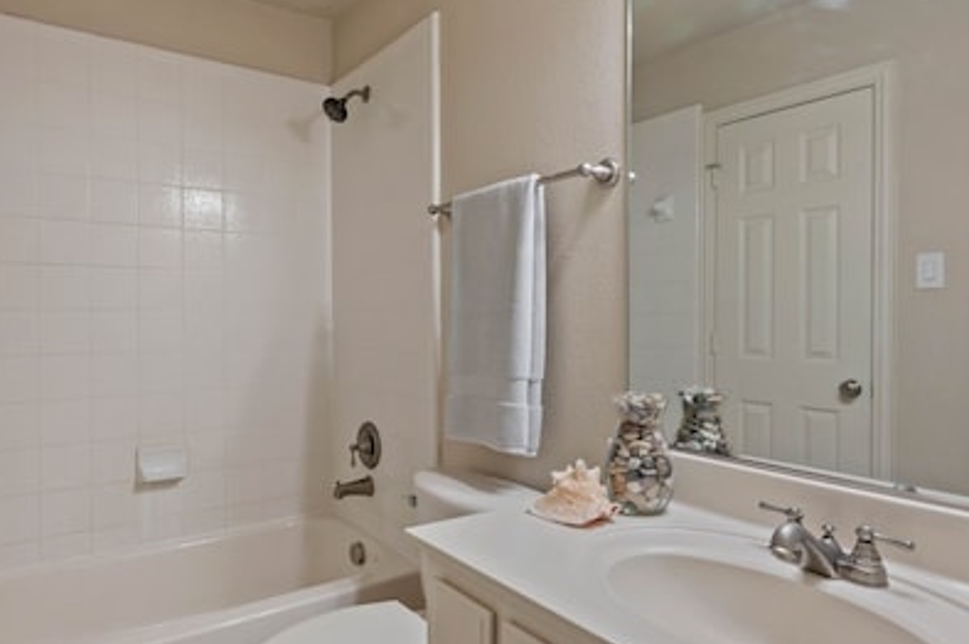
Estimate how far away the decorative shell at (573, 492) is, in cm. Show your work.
Endpoints: (532, 506), (615, 506)
True size: about 14.7 cm
Apparent size = 615 - 532 = 83 px
Focal length: about 610 px
Distance = focal length * true size / apparent size = 610 * 14.7 / 83 = 108.0 cm
